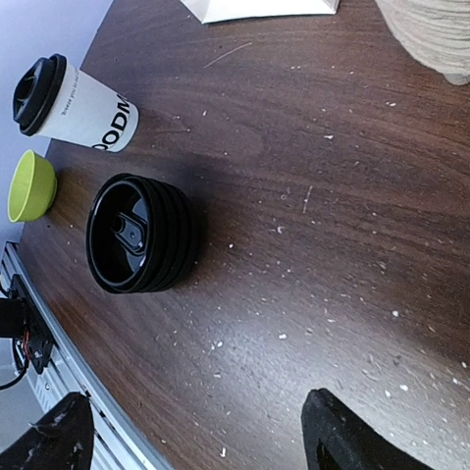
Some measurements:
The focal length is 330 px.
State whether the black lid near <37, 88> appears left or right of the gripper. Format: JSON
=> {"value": "left"}
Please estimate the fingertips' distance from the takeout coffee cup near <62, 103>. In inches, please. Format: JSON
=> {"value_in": 11.2}
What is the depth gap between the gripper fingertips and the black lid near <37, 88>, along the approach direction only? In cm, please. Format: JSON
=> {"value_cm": 23.0}
